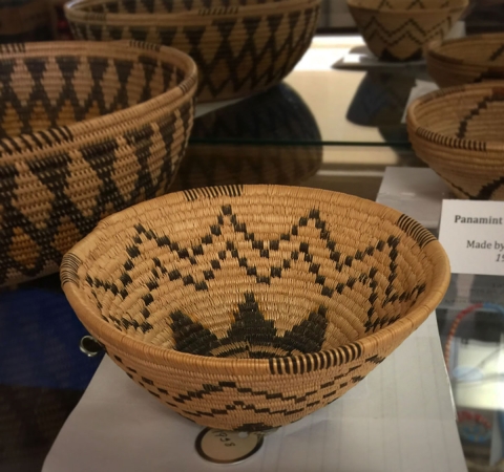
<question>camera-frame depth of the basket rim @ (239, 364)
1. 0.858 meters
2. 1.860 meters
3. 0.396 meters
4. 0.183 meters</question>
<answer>3</answer>
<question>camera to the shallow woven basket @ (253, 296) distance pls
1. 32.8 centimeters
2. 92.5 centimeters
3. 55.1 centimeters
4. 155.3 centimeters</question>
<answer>3</answer>
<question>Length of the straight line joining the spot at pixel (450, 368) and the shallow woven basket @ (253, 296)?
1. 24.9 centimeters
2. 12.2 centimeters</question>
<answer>2</answer>
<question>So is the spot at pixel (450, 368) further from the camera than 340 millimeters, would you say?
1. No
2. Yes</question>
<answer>2</answer>
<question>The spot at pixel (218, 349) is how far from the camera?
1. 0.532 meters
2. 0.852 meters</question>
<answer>1</answer>
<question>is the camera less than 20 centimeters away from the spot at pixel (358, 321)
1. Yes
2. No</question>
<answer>2</answer>
